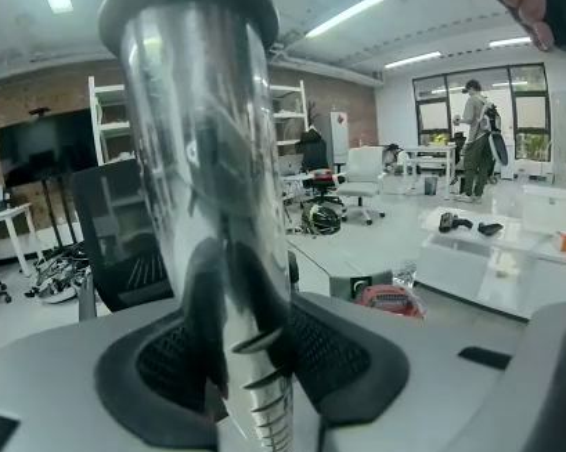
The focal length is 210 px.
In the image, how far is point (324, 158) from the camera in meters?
3.349

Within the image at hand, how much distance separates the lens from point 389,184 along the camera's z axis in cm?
445.4

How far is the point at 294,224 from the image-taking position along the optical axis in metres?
2.734

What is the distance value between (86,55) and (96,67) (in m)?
0.220

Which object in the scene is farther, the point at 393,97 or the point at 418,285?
the point at 393,97

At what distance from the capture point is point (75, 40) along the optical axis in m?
1.324

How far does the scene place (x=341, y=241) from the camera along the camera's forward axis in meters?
2.238

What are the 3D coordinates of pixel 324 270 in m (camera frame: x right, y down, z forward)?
(0.343, 0.366, 1.759)

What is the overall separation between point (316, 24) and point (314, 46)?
104.9 centimetres

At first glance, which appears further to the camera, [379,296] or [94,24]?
[94,24]

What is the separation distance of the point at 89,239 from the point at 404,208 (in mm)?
3616

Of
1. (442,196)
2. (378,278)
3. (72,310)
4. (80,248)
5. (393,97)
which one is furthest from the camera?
(393,97)

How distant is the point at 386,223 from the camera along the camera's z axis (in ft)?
8.609

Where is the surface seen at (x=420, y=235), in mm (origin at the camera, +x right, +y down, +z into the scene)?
(1509, 141, 2201)

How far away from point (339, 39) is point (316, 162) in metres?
2.773

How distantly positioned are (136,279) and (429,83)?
8.142 m

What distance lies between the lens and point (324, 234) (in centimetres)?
242.0

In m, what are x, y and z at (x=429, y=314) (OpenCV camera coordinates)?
(0.902, 0.558, 1.178)

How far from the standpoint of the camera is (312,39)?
3202 mm

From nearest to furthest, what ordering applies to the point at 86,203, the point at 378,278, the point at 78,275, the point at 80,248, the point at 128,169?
1. the point at 86,203
2. the point at 128,169
3. the point at 378,278
4. the point at 78,275
5. the point at 80,248

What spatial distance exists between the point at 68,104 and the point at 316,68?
4.722 metres

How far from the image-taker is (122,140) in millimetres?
2233

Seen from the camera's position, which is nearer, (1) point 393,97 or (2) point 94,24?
(2) point 94,24
